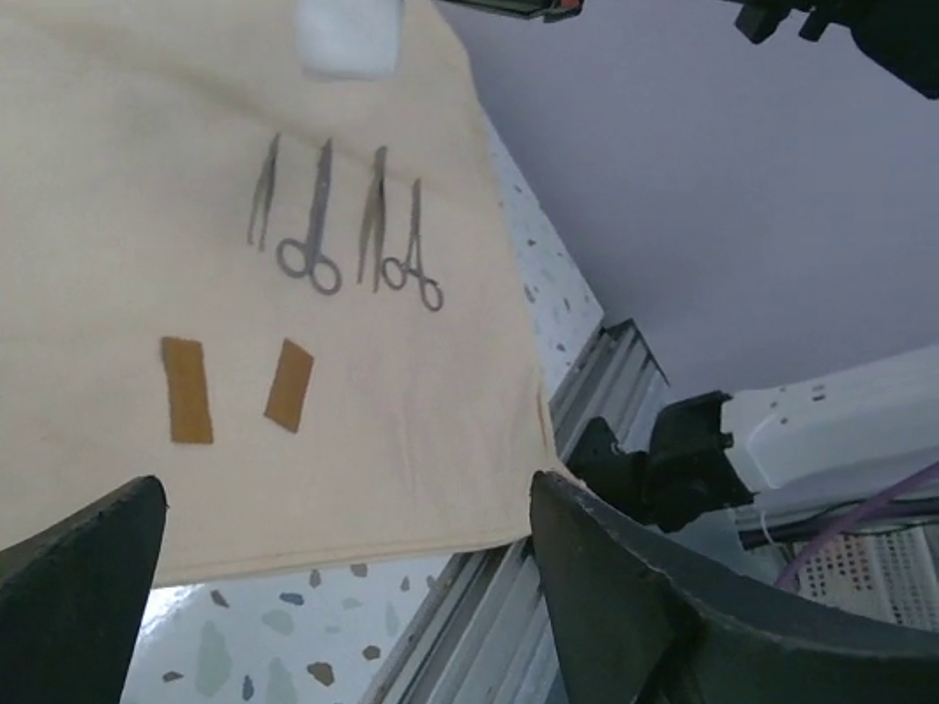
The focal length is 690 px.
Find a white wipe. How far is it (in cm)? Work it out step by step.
Location: (348, 18)
Opposite edges: (297, 8), (401, 8)
Size in the image = 401 − 297 = 104 px
Actual size ≈ 4.8 cm
Depth = focal length × actual size ÷ size in the image = 690 × 4.8 ÷ 104 = 31.8 cm
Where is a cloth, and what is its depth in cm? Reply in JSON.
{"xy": [46, 115], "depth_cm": 37.0}
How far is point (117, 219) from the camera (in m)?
0.379
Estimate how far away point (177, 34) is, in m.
0.460
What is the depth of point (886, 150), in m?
0.627
